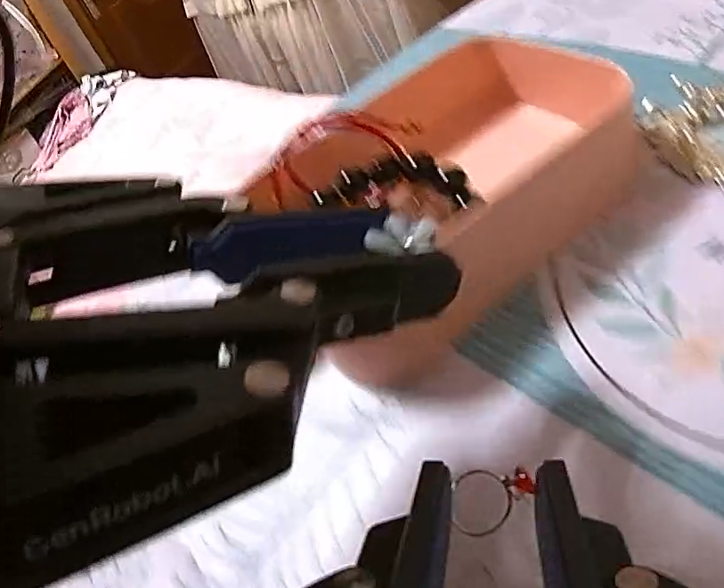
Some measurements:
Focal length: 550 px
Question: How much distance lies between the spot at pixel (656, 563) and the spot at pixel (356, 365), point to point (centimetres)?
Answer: 12.5

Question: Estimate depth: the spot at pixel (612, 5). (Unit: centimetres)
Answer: 34.6

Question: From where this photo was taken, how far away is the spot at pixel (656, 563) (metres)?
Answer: 0.123

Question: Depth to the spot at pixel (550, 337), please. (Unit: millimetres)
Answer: 190

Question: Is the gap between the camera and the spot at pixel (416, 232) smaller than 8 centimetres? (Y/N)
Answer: N

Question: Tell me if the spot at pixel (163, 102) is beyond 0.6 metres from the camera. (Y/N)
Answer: Y

